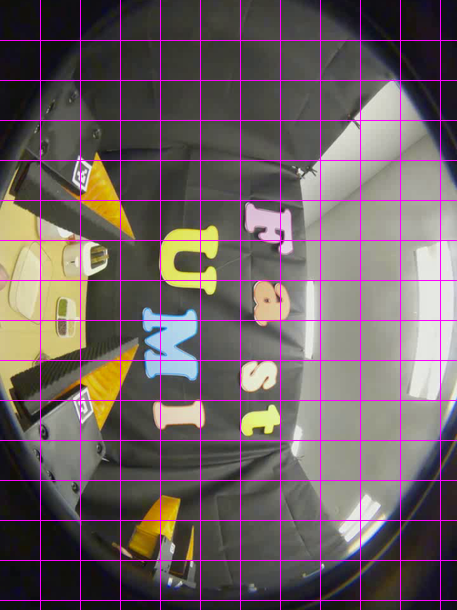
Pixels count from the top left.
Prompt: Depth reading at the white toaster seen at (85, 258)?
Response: 58.2 centimeters

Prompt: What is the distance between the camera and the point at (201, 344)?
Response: 97.2 centimeters

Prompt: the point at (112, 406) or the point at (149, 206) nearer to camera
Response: the point at (112, 406)

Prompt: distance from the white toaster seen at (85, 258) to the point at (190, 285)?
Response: 59.0 centimeters

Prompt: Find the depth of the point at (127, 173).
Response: 87.6 centimeters

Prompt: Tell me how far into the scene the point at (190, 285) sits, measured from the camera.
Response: 100.3 centimeters

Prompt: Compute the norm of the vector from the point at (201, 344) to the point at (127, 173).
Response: 110.8 centimeters

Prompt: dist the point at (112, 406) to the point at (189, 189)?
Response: 123.5 centimeters

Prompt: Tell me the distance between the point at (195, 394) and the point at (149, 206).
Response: 101.6 centimeters

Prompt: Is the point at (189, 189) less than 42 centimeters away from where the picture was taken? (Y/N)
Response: N

